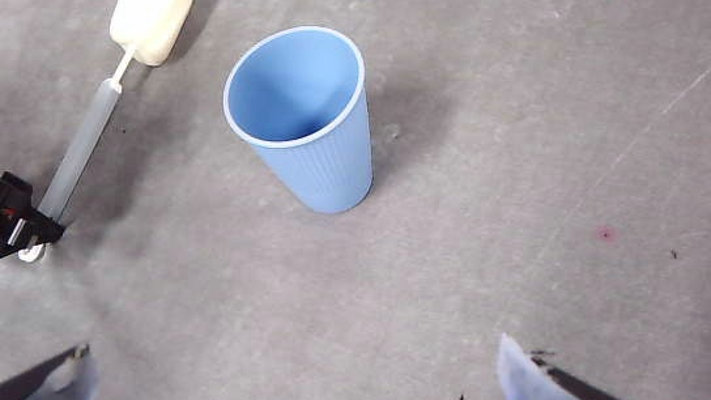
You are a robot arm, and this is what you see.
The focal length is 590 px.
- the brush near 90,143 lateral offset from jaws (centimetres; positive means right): -16.8
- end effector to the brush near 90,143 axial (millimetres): 353
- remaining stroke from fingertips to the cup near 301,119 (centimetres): 27.7
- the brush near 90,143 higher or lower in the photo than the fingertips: higher
